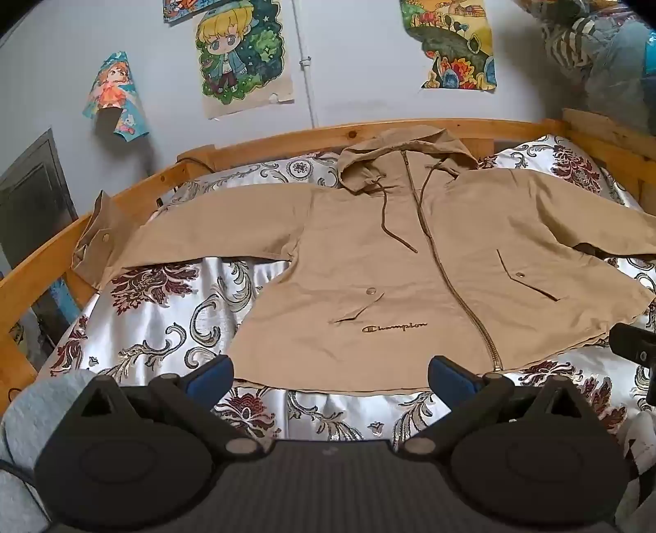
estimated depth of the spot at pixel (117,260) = 441 millimeters
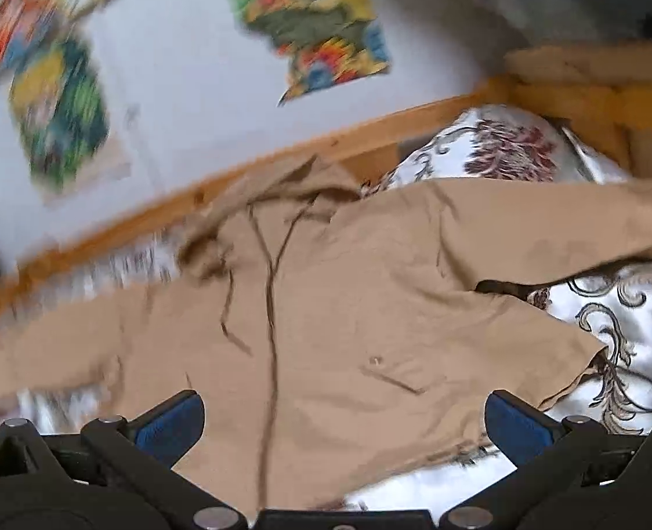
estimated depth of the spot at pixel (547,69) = 603 millimeters
